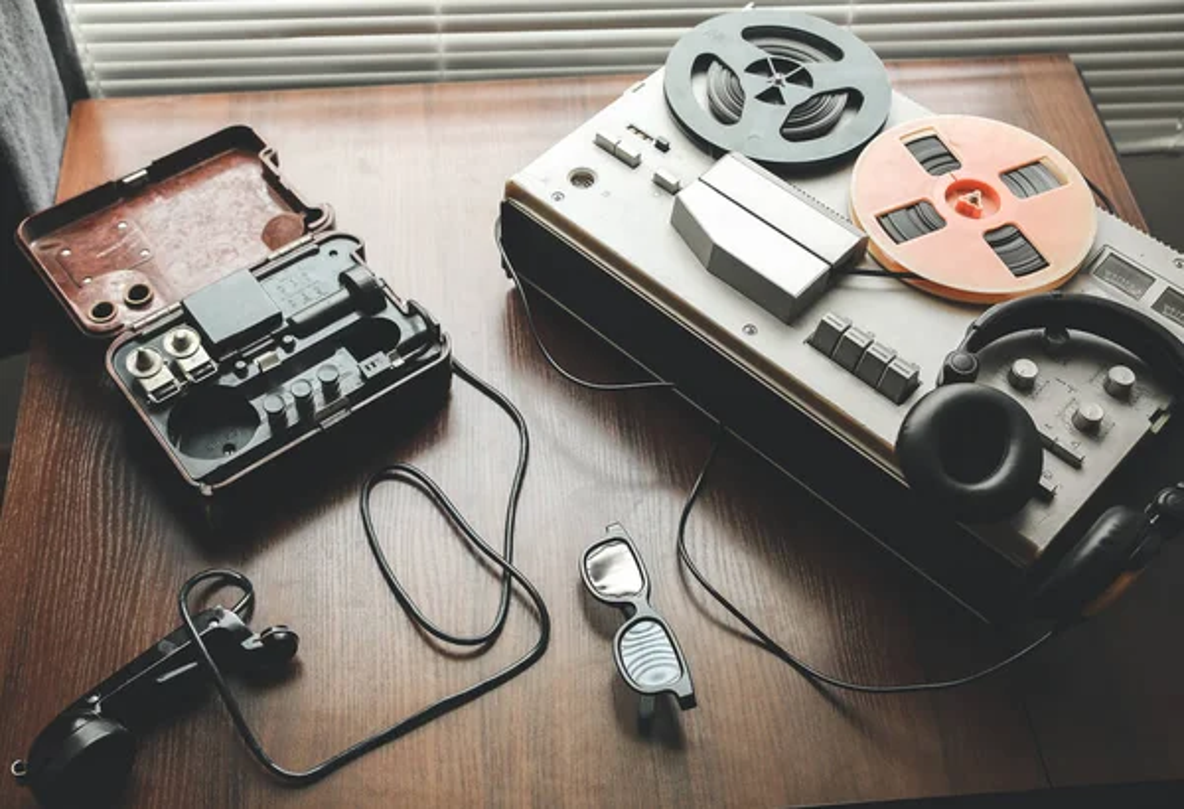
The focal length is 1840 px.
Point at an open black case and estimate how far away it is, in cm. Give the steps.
Position in the image: (231, 308)
Opposite edges: (46, 210), (441, 399)
Size in pixels = sqrt((441 - 46)^2 + (399 - 210)^2) = 438 px
True size: about 32.3 cm
Distance = focal length * true size / size in pixels = 1840 * 32.3 / 438 = 135.7 cm
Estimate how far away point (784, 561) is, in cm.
132.9
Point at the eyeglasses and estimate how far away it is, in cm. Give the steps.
Position in the image: (642, 624)
Opposite edges: (606, 529), (683, 709)
Size in pixels = sqrt((683 - 606)^2 + (709 - 529)^2) = 196 px
True size: about 13.4 cm
Distance = focal length * true size / size in pixels = 1840 * 13.4 / 196 = 125.8 cm
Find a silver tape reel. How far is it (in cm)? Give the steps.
Position in the image: (778, 87)
Opposite edges: (666, 72), (890, 103)
Size in pixels = sqrt((890 - 666)^2 + (103 - 72)^2) = 226 px
True size: about 17.5 cm
Distance = focal length * true size / size in pixels = 1840 * 17.5 / 226 = 142.5 cm
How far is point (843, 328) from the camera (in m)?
1.261
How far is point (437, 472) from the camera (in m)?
1.358
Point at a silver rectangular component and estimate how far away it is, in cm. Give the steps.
Position in the image: (764, 235)
Opposite edges: (679, 192), (829, 273)
Size in pixels = sqrt((829 - 679)^2 + (273 - 192)^2) = 170 px
True size: about 12.1 cm
Distance = focal length * true size / size in pixels = 1840 * 12.1 / 170 = 131.0 cm
